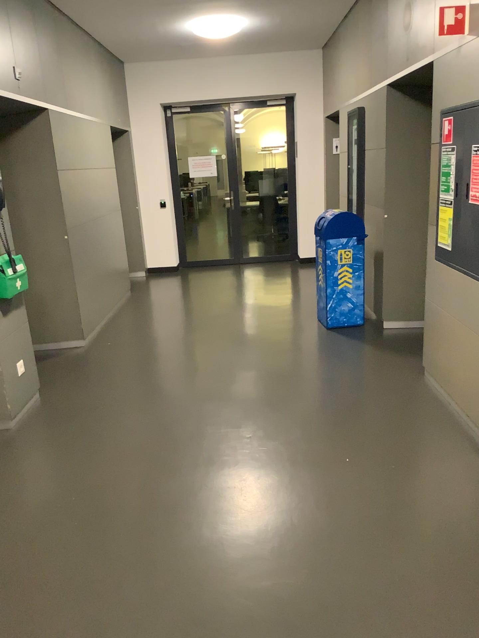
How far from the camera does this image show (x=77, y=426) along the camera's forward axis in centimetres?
337

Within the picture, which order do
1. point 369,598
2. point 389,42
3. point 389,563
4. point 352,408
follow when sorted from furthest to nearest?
point 389,42, point 352,408, point 389,563, point 369,598

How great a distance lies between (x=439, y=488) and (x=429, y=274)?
1.64m

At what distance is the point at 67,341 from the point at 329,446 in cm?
292

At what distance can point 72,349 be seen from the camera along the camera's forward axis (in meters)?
4.86

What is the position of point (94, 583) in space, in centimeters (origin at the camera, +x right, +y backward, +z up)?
(-56, -207, -106)

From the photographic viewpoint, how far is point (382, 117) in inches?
173

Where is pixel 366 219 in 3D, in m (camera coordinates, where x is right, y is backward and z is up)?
(1.16, -4.79, 0.84)

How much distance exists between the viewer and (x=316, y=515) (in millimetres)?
2377

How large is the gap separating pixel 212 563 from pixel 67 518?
77 centimetres

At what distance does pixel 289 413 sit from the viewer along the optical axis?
335 centimetres

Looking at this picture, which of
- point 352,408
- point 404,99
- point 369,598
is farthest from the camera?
point 404,99

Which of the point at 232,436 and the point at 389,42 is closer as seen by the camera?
the point at 232,436

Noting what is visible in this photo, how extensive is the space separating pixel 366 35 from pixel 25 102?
3.01m

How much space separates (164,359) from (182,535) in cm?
223

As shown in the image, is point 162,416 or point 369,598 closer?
point 369,598

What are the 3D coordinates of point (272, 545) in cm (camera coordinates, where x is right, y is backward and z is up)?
(14, -221, -98)

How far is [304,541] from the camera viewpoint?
2227 mm

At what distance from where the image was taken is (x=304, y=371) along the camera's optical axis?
4.00 metres

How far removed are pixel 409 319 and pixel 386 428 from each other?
1.94 metres

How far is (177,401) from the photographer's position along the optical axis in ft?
11.9

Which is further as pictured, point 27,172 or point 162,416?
point 27,172

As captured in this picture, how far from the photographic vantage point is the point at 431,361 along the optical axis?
369 centimetres
